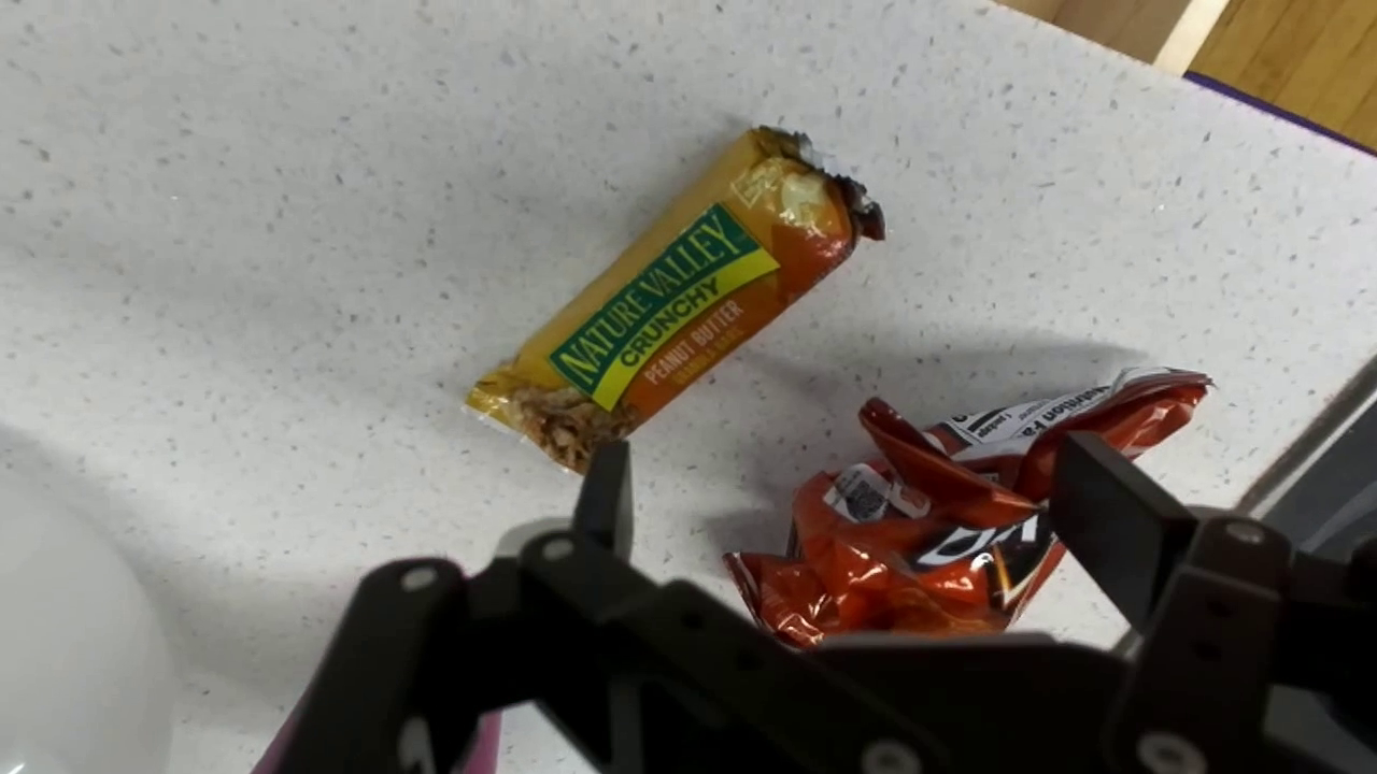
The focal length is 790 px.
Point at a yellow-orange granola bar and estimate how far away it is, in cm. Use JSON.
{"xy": [668, 300], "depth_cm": 22.0}
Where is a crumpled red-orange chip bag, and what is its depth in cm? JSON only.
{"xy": [916, 538], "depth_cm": 21.8}
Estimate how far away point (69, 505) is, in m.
0.277
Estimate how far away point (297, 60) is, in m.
0.209
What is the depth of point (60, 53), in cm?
20.8
